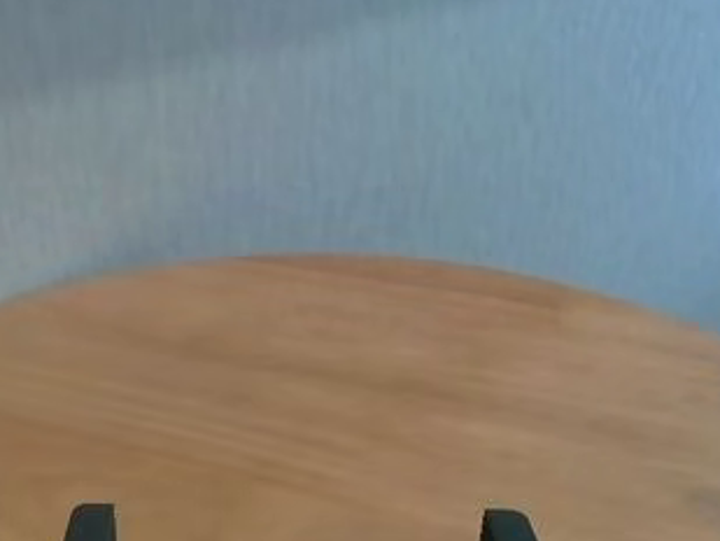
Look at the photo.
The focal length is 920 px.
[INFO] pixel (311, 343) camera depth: 0.502 m
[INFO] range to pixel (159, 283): 0.556 m
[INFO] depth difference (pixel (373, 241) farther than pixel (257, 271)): 0.194 m
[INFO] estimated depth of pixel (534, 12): 0.812 m
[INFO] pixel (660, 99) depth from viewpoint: 1.026 m
